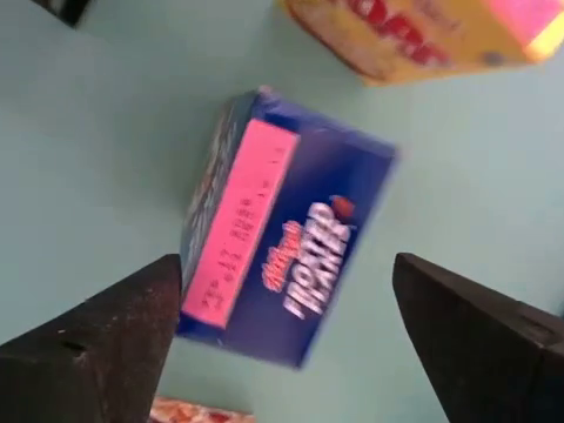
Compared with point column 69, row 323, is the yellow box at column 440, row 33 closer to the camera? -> No
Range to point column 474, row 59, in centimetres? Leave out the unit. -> 12.7
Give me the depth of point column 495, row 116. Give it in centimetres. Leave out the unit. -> 24.3
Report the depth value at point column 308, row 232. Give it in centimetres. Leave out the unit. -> 10.8
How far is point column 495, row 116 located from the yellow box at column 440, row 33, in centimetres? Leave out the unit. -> 14.3
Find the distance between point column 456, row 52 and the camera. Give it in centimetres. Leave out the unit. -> 12.9
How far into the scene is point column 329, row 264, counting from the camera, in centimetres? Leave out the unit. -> 11.2
